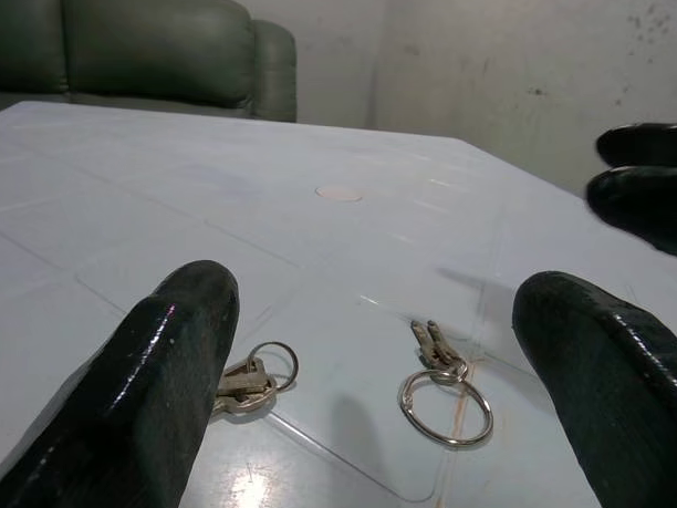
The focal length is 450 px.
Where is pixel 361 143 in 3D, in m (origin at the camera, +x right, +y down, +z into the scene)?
(0.039, -0.184, 0.745)

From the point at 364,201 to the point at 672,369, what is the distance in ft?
1.352

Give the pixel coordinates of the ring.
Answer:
(441, 394)

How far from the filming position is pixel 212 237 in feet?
1.097

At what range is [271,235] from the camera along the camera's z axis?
1.161ft

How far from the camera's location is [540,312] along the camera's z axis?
0.299 ft

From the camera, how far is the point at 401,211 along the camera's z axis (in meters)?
0.454

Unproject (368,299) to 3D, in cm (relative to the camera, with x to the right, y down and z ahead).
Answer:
(1.9, 2.8, 28.3)

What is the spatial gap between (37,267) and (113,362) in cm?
24.7

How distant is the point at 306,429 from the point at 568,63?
99.6 cm

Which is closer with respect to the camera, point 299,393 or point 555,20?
point 299,393

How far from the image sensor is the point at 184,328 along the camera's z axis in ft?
0.233

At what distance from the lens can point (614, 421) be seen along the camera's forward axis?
6.9 centimetres

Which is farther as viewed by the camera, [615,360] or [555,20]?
[555,20]

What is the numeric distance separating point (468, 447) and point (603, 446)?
12.2 cm

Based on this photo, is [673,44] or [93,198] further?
[673,44]

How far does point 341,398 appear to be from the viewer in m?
0.200

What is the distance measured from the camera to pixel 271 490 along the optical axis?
156 mm
